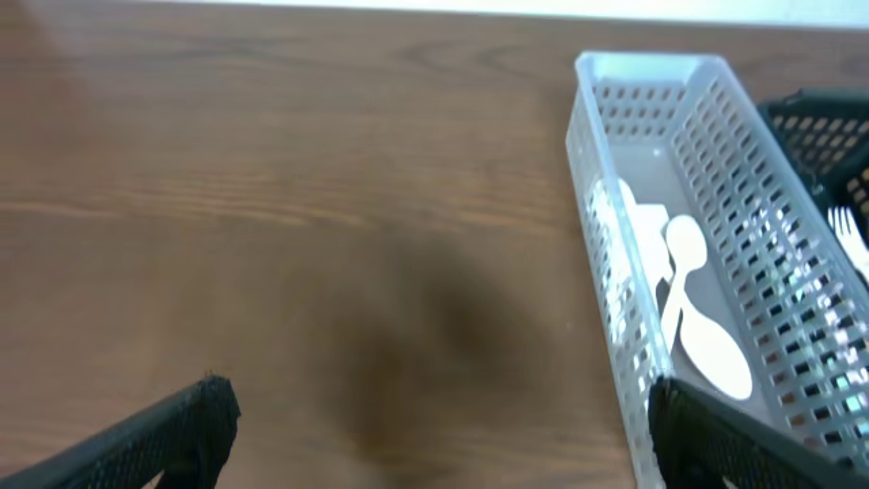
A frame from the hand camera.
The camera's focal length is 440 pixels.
Is the white basket at pixel (668,131) further left than the gripper is?
(a) Yes
(b) No
-> b
How big is the sideways gap from the hand to the black basket at pixel (816,120), and which way?
(a) right by 30.9 cm
(b) left by 30.9 cm
-> a
how far to the white spoon at pixel (713,351) from the fingertips
(a) 30.2 cm
(b) 44.1 cm
-> a
